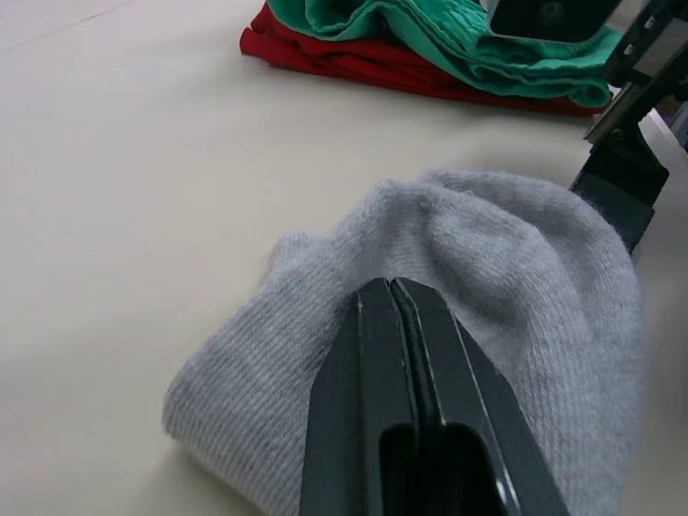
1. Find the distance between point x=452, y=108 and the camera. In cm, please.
Point x=452, y=108 lies at roughly 24.5 cm from the camera.
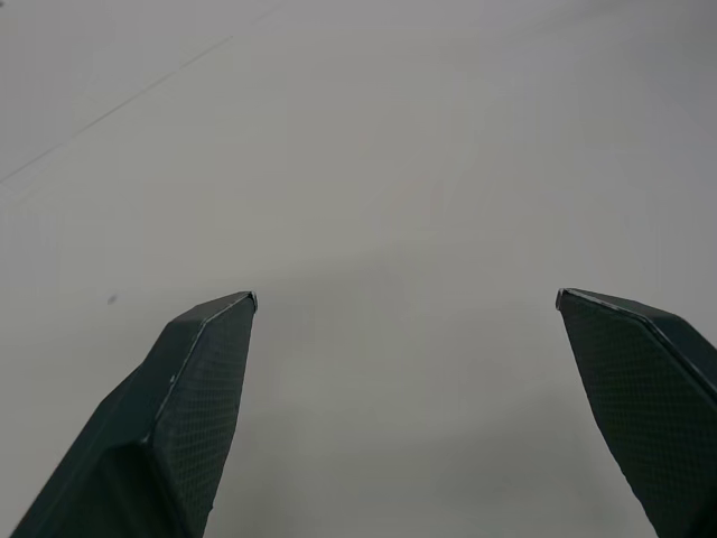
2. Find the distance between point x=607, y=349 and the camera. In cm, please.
Point x=607, y=349 lies at roughly 7.9 cm from the camera.
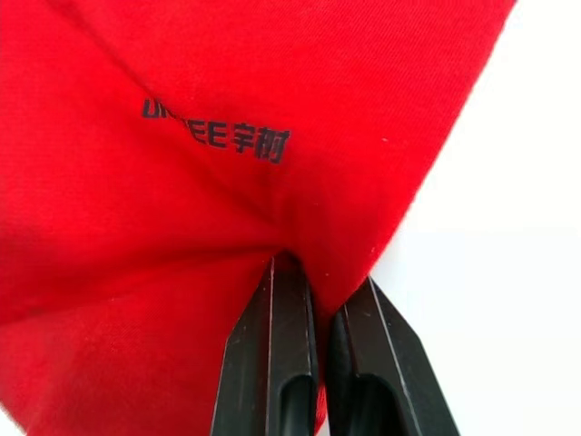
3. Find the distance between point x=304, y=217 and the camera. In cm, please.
Point x=304, y=217 lies at roughly 7.2 cm from the camera.
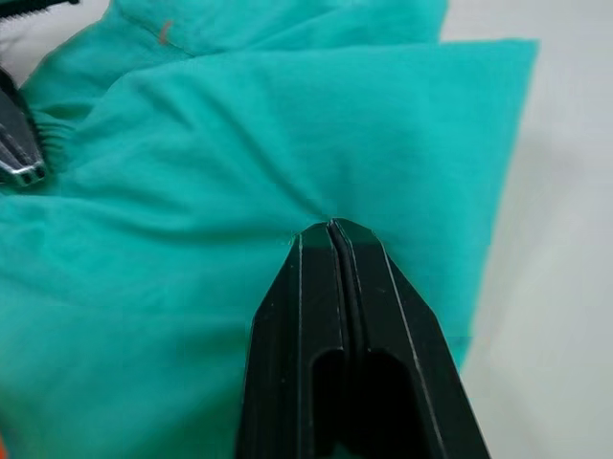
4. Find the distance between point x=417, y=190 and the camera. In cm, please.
Point x=417, y=190 lies at roughly 9.1 cm from the camera.
